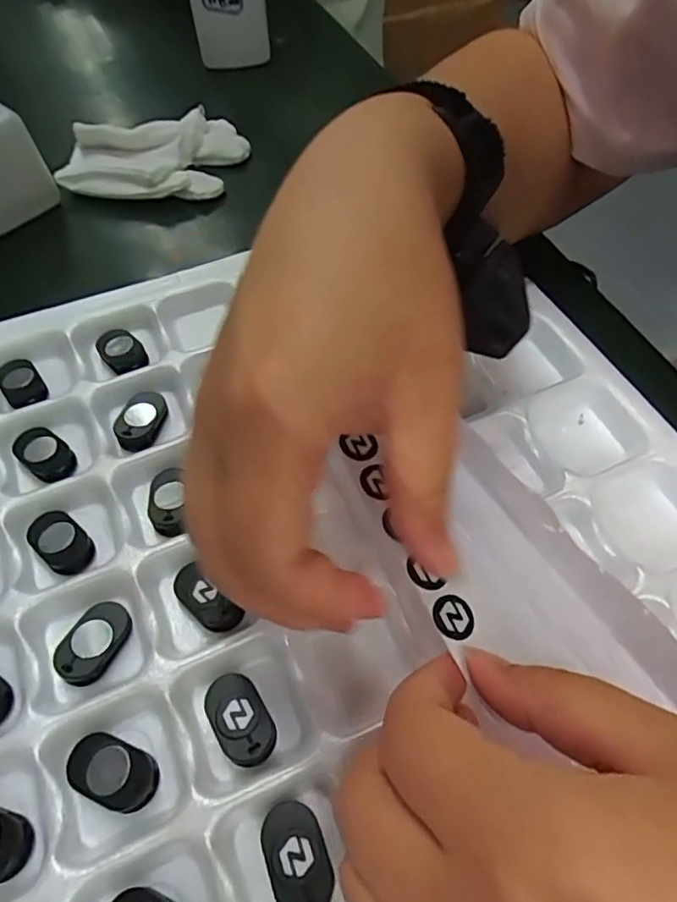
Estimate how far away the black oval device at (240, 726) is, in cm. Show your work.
Opposite edges: (217, 678), (262, 763)
Actual size: about 3.2 cm
Size in pixels = sqrt((262 - 217)^2 + (763 - 678)^2) = 96 px
Focal length: about 580 px
Depth = focal length * actual size / size in pixels = 580 * 3.2 / 96 = 19.3 cm
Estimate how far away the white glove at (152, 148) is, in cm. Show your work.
Opposite edges: (72, 151), (249, 154)
Actual size: about 11.1 cm
Size in pixels = sqrt((249 - 72)^2 + (154 - 151)^2) = 177 px
Depth = focal length * actual size / size in pixels = 580 * 11.1 / 177 = 36.4 cm
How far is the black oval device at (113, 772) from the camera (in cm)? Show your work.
Opposite edges: (71, 752), (155, 794)
Actual size: about 3.0 cm
Size in pixels = sqrt((155 - 71)^2 + (794 - 752)^2) = 94 px
Depth = focal length * actual size / size in pixels = 580 * 3.0 / 94 = 18.5 cm
